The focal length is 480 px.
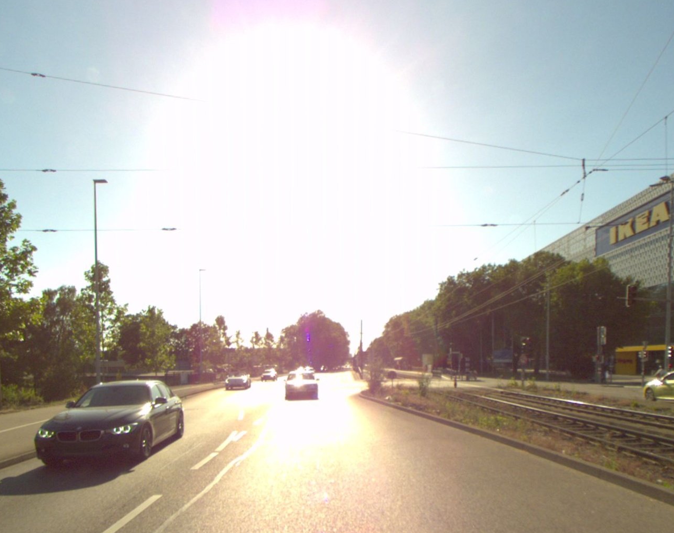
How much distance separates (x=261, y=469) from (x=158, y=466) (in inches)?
79.4

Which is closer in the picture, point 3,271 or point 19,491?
point 19,491

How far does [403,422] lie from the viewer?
12366mm

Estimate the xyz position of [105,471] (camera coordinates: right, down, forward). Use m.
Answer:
(-4.02, 3.50, 7.53)

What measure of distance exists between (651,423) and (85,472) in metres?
14.5

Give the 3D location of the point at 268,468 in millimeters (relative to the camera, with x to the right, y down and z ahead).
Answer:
(-1136, 3309, 7351)

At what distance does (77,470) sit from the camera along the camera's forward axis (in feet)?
25.2

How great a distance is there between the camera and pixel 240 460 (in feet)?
26.5

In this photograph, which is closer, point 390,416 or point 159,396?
point 159,396

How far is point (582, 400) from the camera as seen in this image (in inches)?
872

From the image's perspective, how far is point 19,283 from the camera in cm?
1858

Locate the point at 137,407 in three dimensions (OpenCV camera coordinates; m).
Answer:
(-3.98, 2.76, 8.94)

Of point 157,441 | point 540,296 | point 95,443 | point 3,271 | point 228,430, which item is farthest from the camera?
point 540,296

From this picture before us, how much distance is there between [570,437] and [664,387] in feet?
38.5

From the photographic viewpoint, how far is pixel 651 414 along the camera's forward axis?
15.8 meters

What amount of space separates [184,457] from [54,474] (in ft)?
7.34

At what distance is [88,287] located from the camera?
30.1m

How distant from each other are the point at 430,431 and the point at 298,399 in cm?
1418

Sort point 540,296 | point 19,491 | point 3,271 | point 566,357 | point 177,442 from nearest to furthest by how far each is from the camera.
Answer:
point 19,491 < point 177,442 < point 3,271 < point 566,357 < point 540,296

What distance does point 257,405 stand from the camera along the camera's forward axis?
20.7 m

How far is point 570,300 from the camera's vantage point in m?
67.9

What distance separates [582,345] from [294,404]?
5683 centimetres

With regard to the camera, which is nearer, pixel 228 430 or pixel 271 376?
pixel 228 430
